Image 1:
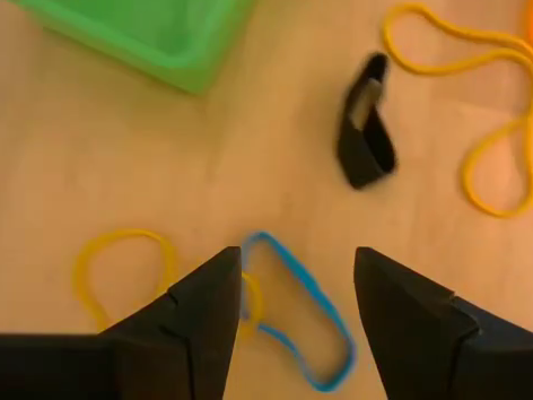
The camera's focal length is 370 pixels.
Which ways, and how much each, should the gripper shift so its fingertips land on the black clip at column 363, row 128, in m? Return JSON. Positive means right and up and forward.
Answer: {"right_m": 0.035, "up_m": 0.030, "forward_m": 0.068}
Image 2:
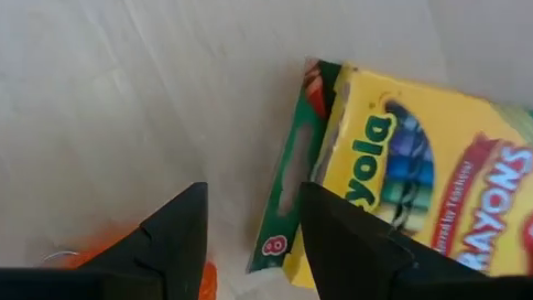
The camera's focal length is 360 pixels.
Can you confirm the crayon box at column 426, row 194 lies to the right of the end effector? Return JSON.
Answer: {"answer": true}
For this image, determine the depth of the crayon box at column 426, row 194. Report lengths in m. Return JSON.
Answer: {"answer_m": 0.111}
